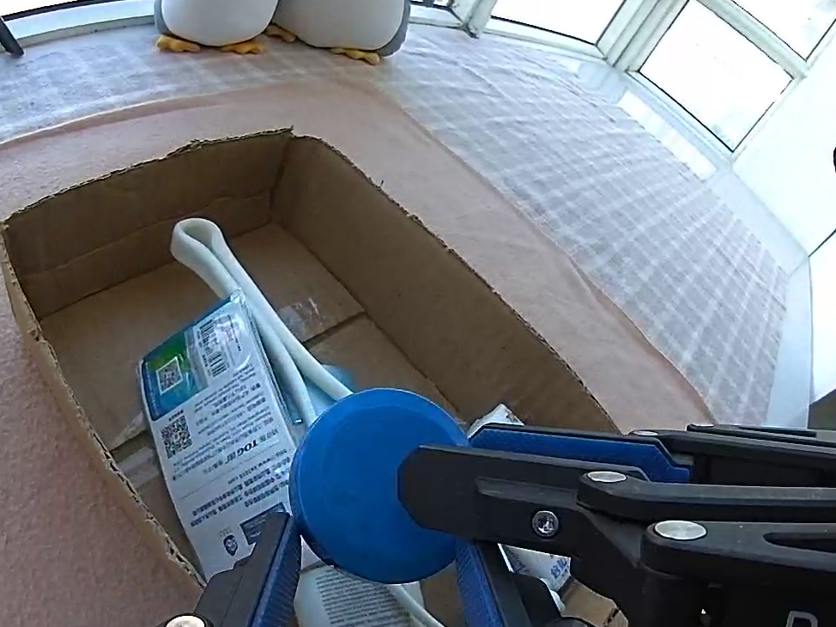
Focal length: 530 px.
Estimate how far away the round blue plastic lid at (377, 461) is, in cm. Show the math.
Physical size ~ 4.5 cm
Opposite edges: (366, 577), (385, 389)
Apparent size = sqrt((385 - 366)**2 + (577 - 389)**2) = 189 px
Distance = focal length * physical size / apparent size = 530 * 4.5 / 189 = 12.6 cm
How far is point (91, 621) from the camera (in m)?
0.16
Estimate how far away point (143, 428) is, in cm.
20.1
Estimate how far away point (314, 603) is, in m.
0.17
